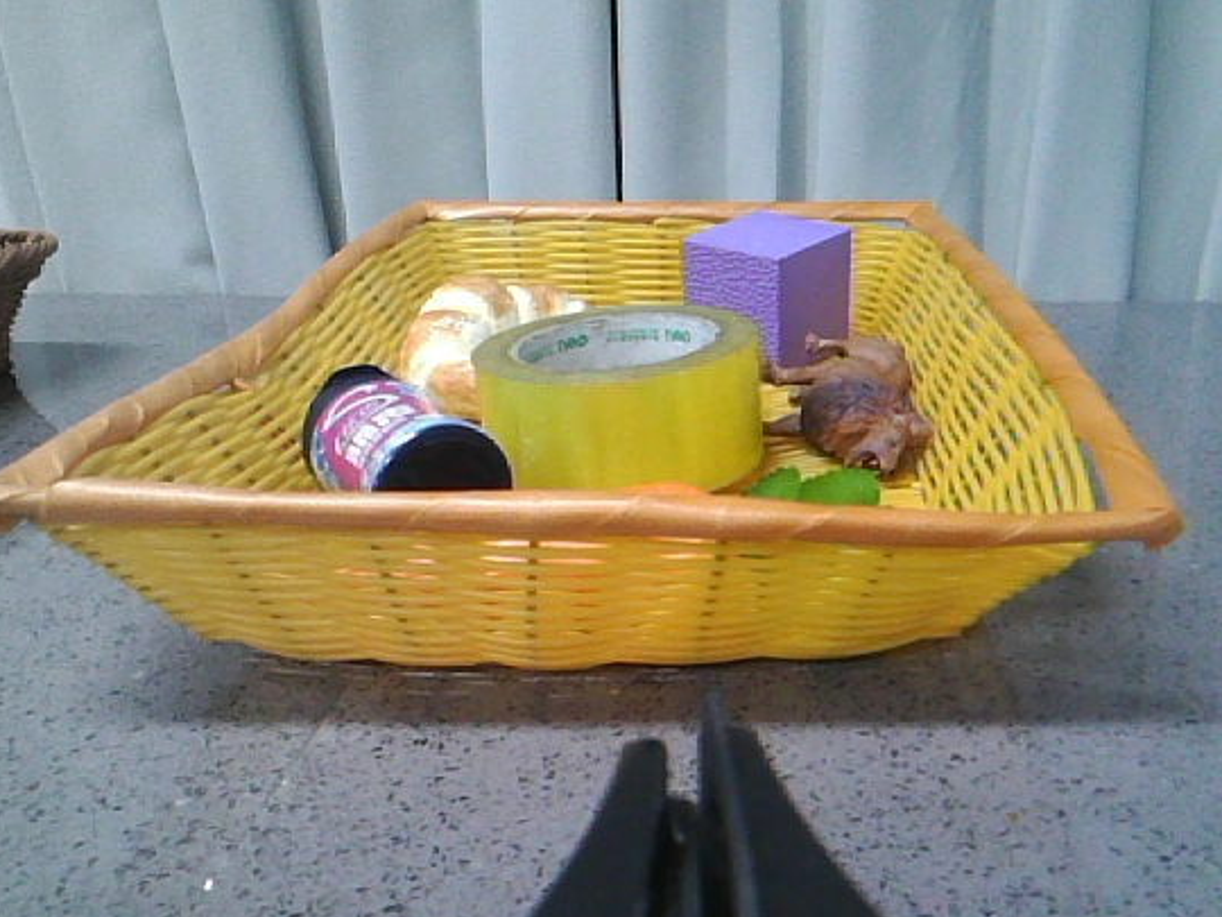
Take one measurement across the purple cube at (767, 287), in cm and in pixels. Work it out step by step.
Actual span: about 8.1 cm
Edges: (684, 287), (852, 287)
Apparent span = 852 - 684 = 168 px
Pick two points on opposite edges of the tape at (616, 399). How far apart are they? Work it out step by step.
Actual span: about 10.4 cm
Edges: (478, 398), (759, 398)
Apparent span = 759 - 478 = 281 px
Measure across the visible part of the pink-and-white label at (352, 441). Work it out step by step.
Actual span: about 4.2 cm
Edges: (321, 478), (403, 384)
Apparent span = sqrt((403 - 321)^2 + (478 - 384)^2) = 125 px
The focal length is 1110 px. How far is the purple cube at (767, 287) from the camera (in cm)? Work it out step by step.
Depth = focal length * actual span / apparent span = 1110 * 8.1 / 168 = 53.5 cm
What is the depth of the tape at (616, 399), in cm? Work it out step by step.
Depth = focal length * actual span / apparent span = 1110 * 10.4 / 281 = 41.1 cm
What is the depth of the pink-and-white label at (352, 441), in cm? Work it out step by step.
Depth = focal length * actual span / apparent span = 1110 * 4.2 / 125 = 37.3 cm
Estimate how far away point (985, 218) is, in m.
0.727
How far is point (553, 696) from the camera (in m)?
0.305
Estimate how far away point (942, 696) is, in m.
0.303
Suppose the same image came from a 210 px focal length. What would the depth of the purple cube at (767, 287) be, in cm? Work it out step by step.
Depth = focal length * actual span / apparent span = 210 * 8.1 / 168 = 10.1 cm
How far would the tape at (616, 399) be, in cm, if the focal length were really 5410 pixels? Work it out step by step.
Depth = focal length * actual span / apparent span = 5410 * 10.4 / 281 = 200.2 cm
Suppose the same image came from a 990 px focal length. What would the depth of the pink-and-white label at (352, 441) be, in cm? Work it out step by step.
Depth = focal length * actual span / apparent span = 990 * 4.2 / 125 = 33.3 cm
